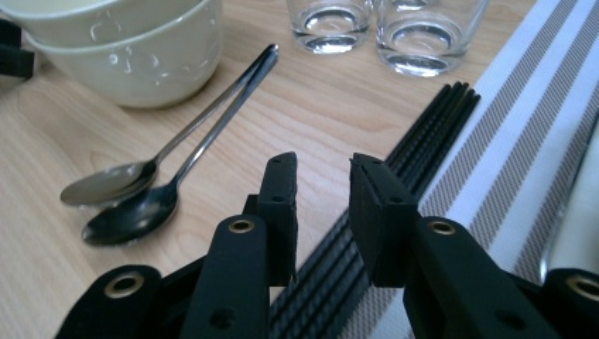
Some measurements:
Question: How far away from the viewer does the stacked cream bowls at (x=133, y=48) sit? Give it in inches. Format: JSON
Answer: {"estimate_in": 6.4}

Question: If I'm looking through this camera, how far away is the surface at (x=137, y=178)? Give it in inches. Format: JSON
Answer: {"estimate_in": 7.0}

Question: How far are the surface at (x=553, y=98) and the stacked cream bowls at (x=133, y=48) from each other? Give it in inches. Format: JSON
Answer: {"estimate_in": 9.8}

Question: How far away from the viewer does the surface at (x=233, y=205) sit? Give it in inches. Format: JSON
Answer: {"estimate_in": 6.6}

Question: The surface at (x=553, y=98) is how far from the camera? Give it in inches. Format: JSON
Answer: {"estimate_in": 7.4}

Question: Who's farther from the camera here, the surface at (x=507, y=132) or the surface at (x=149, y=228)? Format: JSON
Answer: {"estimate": "surface at (x=507, y=132)"}

